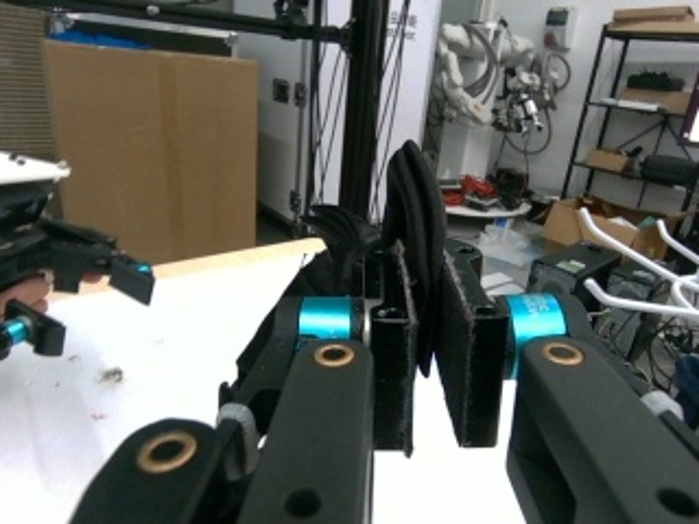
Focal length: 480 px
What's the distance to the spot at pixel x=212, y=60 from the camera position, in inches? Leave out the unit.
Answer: 72.2
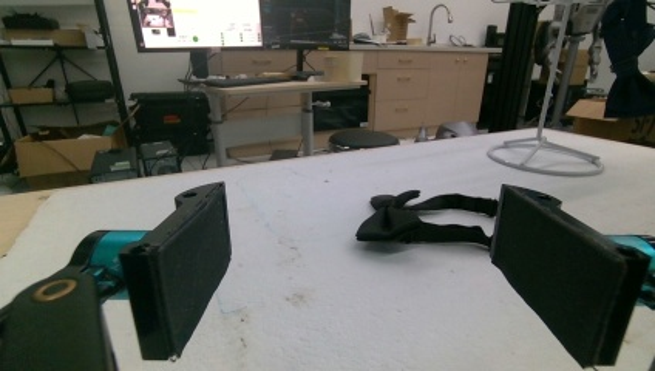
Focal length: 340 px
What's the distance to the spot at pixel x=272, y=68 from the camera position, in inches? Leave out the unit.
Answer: 98.9
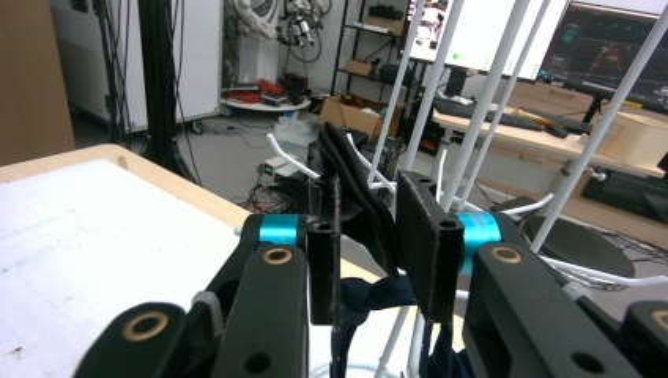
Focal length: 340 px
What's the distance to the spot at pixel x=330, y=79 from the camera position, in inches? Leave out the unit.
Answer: 131.7
